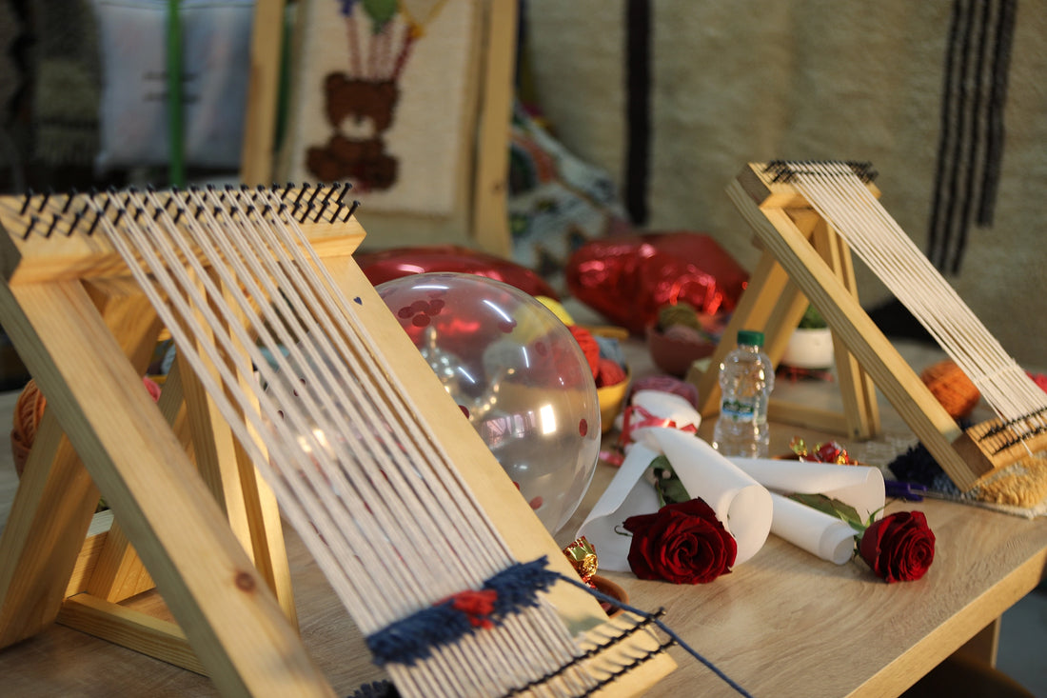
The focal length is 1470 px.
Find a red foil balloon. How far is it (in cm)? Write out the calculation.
Pixel: (450, 264)
Endpoints: (354, 256), (557, 293)
Span in pixels = √((557 − 354)² + (293 − 256)²) = 206 px
Actual span ≈ 29.6 cm
Distance = focal length × actual span / span in pixels = 1470 × 29.6 / 206 = 211.2 cm
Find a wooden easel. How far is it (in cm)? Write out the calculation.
Pixel: (783, 316)
Endpoints: (779, 201), (813, 426)
Span in pixels = √((813 − 779)² + (426 − 201)²) = 228 px
Actual span ≈ 27.9 cm
Distance = focal length × actual span / span in pixels = 1470 × 27.9 / 228 = 179.9 cm
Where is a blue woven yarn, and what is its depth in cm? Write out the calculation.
Pixel: (458, 623)
Endpoints: (374, 656), (556, 572)
Span in pixels = √((556 − 374)² + (656 − 572)²) = 200 px
Actual span ≈ 14.5 cm
Distance = focal length × actual span / span in pixels = 1470 × 14.5 / 200 = 106.6 cm
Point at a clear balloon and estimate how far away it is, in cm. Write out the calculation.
Pixel: (508, 379)
Endpoints: (432, 272), (587, 488)
Span in pixels = √((587 − 432)² + (488 − 272)²) = 266 px
Actual span ≈ 24.3 cm
Distance = focal length × actual span / span in pixels = 1470 × 24.3 / 266 = 134.3 cm
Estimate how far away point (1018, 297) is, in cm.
249.5
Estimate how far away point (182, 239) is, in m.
1.16
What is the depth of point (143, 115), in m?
2.89
